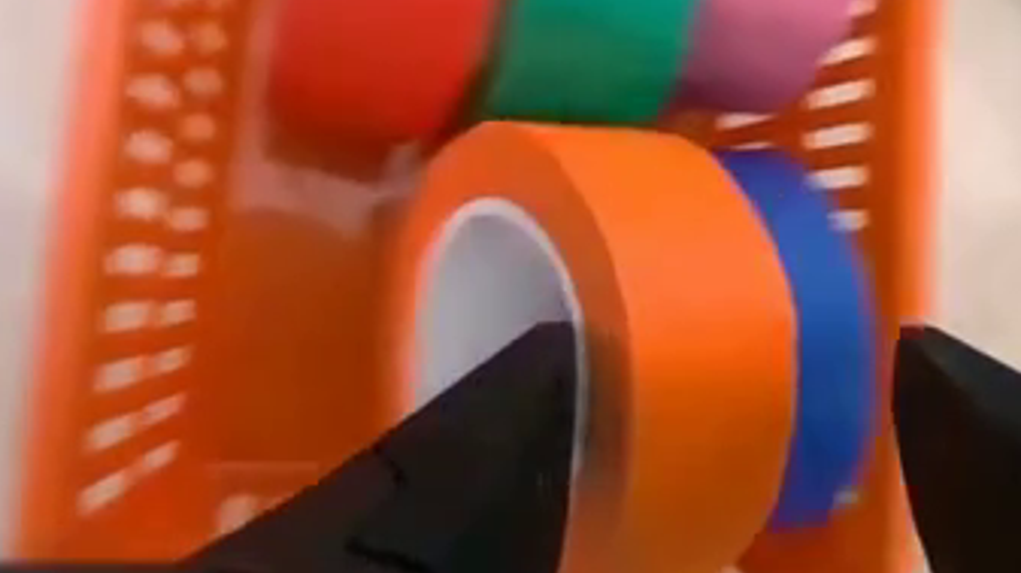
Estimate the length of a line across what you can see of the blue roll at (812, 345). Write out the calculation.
Real span ≈ 5.1 cm
Edge pixels: (785, 156), (836, 507)
Apparent span = √((836 − 785)² + (507 − 156)²) = 355 px
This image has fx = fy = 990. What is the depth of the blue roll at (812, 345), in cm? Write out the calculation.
Depth = focal length × real span ÷ apparent span = 990 × 5.1 ÷ 355 = 14.2 cm
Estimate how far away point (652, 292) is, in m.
0.108
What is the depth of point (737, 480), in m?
0.113
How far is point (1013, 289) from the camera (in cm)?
22.6
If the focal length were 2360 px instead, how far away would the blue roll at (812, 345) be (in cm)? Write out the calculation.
Depth = focal length × real span ÷ apparent span = 2360 × 5.1 ÷ 355 = 33.9 cm
